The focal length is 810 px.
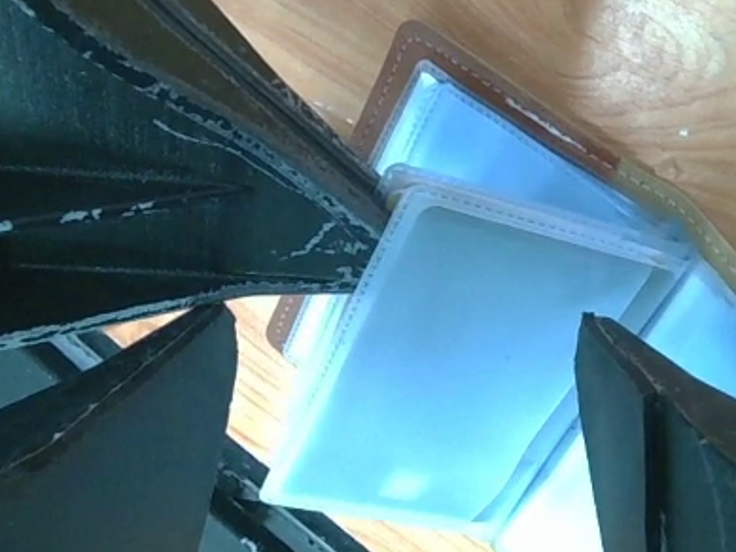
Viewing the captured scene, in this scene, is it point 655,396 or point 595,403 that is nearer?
point 655,396

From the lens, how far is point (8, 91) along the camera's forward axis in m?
0.113

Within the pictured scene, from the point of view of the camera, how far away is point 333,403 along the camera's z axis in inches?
6.46

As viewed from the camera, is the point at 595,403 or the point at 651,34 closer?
the point at 595,403

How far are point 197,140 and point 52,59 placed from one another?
0.023 m

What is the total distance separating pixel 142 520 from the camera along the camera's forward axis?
10.7 centimetres

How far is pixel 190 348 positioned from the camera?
0.125m

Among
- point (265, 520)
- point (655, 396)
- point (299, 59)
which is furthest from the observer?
point (265, 520)

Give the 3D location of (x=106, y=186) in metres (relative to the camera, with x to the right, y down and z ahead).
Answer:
(-0.039, -0.014, 0.125)

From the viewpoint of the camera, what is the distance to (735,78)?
14.6 cm

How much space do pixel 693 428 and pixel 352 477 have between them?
0.342ft

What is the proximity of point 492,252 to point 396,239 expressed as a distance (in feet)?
0.062

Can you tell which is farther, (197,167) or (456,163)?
(456,163)

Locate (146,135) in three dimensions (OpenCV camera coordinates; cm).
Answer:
(-3.2, -2.1, 12.1)

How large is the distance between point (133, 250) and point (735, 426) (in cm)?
9.6

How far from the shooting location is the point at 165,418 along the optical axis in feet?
0.375

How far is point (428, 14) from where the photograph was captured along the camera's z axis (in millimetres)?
180

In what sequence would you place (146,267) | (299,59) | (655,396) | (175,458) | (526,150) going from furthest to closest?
1. (299,59)
2. (526,150)
3. (146,267)
4. (175,458)
5. (655,396)

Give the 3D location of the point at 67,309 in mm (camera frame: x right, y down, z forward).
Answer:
(-48, 5, 137)

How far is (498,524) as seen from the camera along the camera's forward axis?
7.79 inches

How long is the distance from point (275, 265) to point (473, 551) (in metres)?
0.119

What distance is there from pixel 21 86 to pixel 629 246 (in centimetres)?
10.6

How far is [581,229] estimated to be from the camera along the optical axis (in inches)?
5.80
